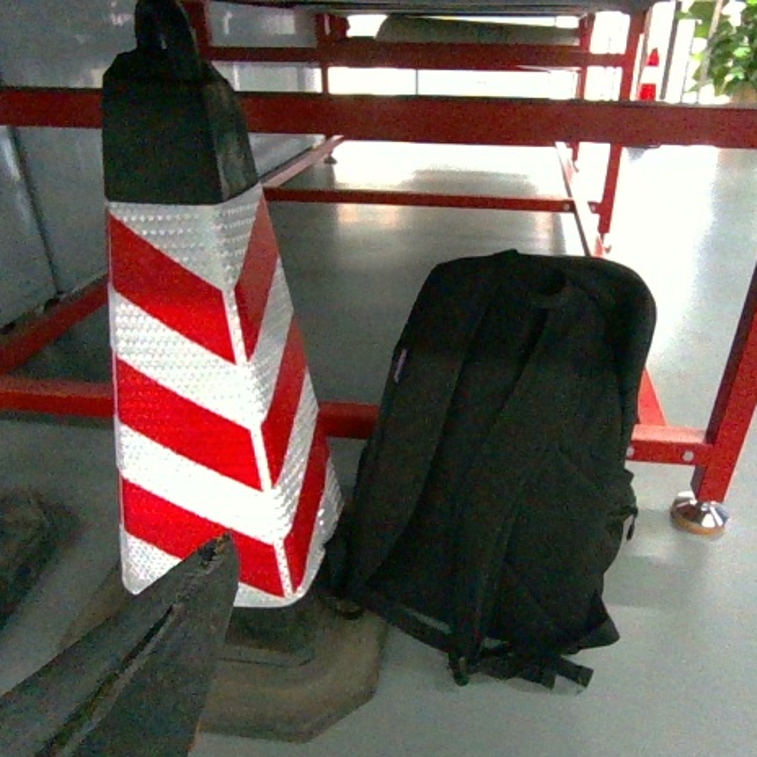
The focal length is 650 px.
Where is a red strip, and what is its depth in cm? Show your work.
Position in the image: (152, 408)
Endpoints: (118, 389), (256, 465)
Span in the image = √((256 − 118)² + (465 − 389)²) = 158 px
Physical span ≈ 14.7 cm
Distance from the camera = focal length × physical span ÷ span in the image = 650 × 14.7 ÷ 158 = 60.5 cm
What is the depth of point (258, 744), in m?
0.673
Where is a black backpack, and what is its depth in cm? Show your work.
Position in the image: (482, 526)
Endpoints: (460, 682), (519, 252)
Span in the image = √((519 − 460)² + (682 − 252)²) = 434 px
Physical span ≈ 47.5 cm
Distance from the camera = focal length × physical span ÷ span in the image = 650 × 47.5 ÷ 434 = 71.1 cm
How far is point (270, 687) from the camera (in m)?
0.698
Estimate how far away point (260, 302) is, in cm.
60.4
